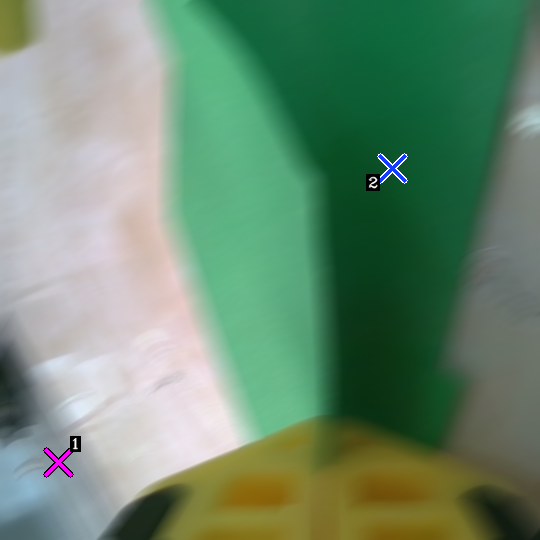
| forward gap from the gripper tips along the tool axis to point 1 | 149 mm. |
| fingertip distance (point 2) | 57 mm. |
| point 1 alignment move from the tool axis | 184 mm left, 178 mm down. |
